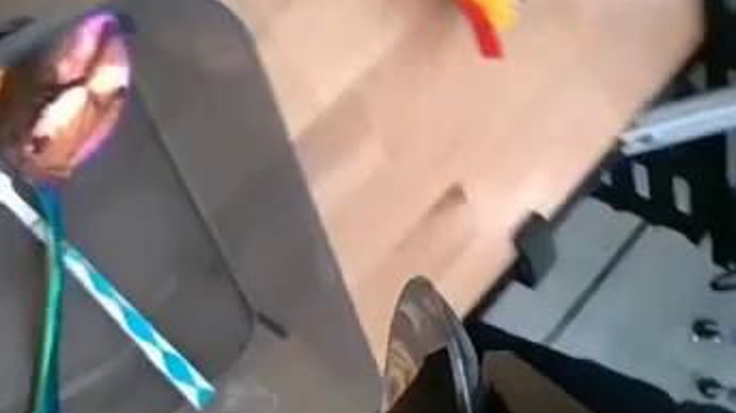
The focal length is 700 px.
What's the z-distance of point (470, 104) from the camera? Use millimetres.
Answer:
367 millimetres
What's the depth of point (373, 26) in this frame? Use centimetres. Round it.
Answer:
31 centimetres
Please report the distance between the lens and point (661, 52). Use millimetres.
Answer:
480 millimetres
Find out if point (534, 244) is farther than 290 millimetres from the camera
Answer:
yes
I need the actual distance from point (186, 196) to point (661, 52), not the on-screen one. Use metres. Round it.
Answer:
0.36 metres
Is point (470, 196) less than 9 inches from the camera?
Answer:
no
